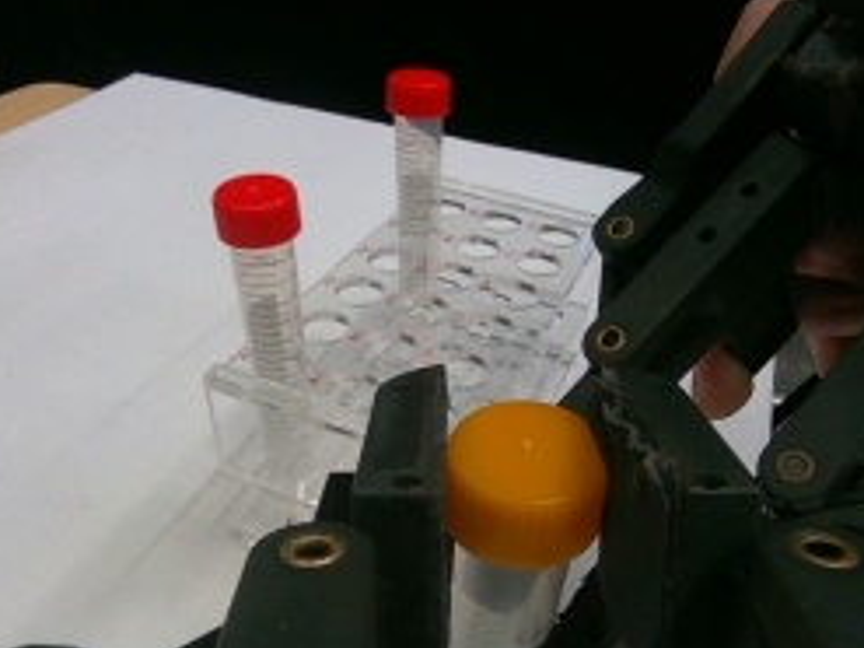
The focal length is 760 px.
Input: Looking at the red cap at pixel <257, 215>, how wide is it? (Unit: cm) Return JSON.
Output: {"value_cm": 2.0}
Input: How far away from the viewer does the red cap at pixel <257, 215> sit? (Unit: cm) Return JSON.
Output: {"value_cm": 18.2}
